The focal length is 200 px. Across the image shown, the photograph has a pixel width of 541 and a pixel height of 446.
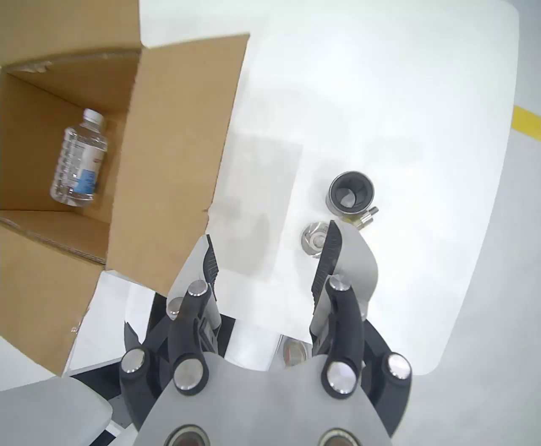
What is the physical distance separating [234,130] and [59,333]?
0.355 metres

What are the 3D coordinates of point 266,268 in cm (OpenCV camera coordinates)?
(-0.2, 7.5, 34.4)

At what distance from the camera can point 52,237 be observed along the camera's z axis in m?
0.268

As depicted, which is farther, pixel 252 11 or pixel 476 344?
pixel 476 344

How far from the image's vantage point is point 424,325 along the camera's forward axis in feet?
0.961

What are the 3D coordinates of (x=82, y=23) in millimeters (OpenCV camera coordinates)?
(-208, -227, 195)

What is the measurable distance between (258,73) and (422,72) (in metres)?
0.252

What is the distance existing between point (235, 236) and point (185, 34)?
0.394m

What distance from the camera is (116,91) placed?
0.293m

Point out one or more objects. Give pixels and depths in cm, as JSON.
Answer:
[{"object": "small flanged metal fitting", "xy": [312, 237], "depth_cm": 30.7}, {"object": "dark metal cylinder", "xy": [351, 195], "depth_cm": 30.0}]

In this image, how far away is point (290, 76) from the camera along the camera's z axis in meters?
0.320

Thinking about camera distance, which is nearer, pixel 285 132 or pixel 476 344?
pixel 285 132

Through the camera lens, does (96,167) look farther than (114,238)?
Yes

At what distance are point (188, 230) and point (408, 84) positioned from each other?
36.8cm

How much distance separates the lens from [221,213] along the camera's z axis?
357 millimetres

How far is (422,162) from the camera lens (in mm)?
287

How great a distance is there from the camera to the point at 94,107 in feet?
1.220

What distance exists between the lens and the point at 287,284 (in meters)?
0.336
